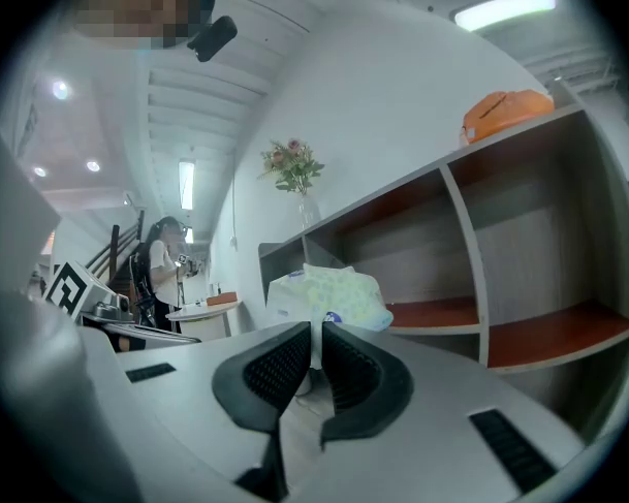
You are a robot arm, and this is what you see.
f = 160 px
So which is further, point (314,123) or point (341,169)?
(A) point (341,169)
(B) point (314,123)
(B) point (314,123)

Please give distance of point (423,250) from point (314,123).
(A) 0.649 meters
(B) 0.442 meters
(A) 0.649 meters

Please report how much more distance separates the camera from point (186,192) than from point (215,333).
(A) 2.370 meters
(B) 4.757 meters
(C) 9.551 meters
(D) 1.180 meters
(D) 1.180 meters

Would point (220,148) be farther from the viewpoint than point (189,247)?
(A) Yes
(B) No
(B) No

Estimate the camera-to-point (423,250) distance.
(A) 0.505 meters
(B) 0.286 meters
(B) 0.286 meters

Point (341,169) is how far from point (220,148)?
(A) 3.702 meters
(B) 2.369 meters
(B) 2.369 meters

